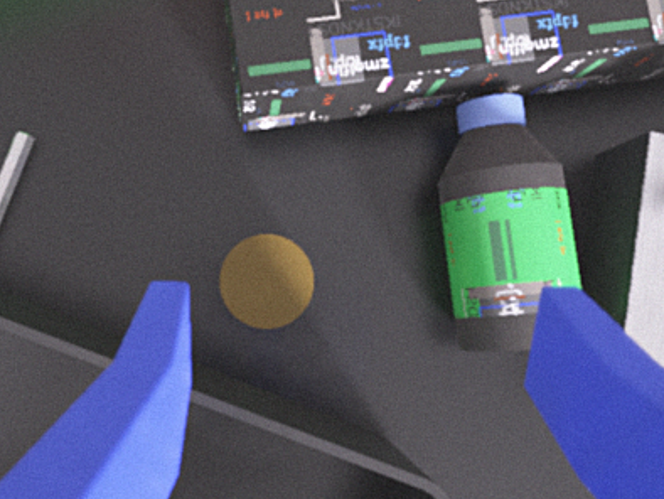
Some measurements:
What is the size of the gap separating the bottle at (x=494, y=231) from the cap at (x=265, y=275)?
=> 0.06 m
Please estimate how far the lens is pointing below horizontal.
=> 82°
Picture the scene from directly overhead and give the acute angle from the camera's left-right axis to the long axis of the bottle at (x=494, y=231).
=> 84°
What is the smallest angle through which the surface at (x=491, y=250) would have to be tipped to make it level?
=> 36°
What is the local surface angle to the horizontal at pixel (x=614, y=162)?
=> 90°
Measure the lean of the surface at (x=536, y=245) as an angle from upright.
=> 86°
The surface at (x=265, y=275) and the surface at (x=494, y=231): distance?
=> 0.10 m
